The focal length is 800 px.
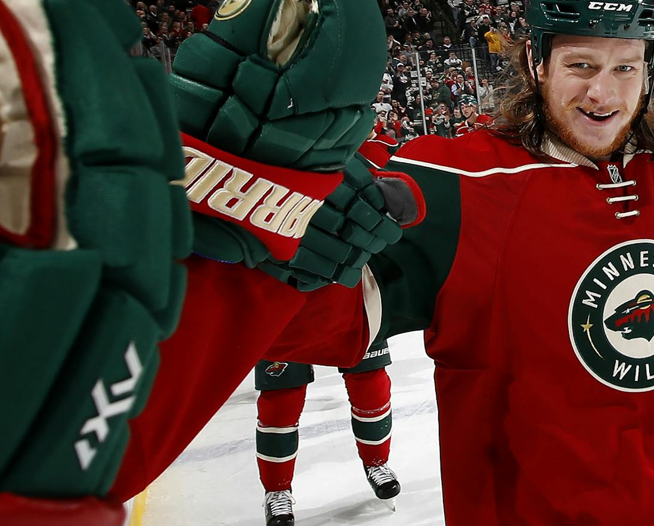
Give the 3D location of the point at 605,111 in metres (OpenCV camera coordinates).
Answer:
(0.42, -0.23, 1.20)

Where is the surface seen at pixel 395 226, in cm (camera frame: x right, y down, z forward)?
(7, -4, 76)

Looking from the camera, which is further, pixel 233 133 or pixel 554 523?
pixel 554 523

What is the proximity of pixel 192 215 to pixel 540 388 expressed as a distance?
0.71 meters

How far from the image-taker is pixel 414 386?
3.75 meters

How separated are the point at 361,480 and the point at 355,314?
83.7 inches

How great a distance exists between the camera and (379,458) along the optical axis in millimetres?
2841

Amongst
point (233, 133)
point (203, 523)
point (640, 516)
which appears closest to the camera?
point (233, 133)

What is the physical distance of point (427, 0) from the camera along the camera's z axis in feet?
49.2

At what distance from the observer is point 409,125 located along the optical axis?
10.5 meters

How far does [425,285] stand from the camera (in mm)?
1173

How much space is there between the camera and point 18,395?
0.30m

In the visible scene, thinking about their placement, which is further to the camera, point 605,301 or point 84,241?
point 605,301

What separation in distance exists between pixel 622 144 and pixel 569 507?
1.87 feet

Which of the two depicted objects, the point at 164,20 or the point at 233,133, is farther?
the point at 164,20

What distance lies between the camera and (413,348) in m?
4.37

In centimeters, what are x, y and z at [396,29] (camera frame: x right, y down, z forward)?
(121, -404, 1376)

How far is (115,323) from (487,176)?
938 millimetres

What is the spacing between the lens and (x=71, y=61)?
0.32m

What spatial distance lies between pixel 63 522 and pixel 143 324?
0.28 ft

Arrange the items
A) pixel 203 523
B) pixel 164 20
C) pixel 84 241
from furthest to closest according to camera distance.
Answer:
pixel 164 20 > pixel 203 523 > pixel 84 241

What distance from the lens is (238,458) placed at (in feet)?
10.8

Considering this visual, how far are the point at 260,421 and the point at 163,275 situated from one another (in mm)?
2490
